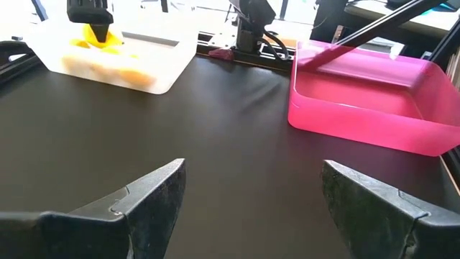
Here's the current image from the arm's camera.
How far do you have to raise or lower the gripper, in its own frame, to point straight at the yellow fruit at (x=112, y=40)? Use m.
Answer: Go 0.068 meters up.
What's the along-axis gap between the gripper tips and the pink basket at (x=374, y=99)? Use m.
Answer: It's 0.336 meters.
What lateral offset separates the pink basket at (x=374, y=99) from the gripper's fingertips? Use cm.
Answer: I'd say 25.9 centimeters to the right.
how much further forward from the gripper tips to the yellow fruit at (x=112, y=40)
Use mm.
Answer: The yellow fruit at (x=112, y=40) is 355 millimeters ahead.
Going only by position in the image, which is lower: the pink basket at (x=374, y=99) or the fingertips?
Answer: The fingertips are lower in the image.
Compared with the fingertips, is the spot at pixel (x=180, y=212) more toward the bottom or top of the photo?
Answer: The spot at pixel (x=180, y=212) is closer to the bottom edge than the fingertips.
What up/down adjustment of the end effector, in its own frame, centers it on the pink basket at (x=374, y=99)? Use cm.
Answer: Move 3.6 centimeters down.
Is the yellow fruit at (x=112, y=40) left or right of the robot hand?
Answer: Left, I think.
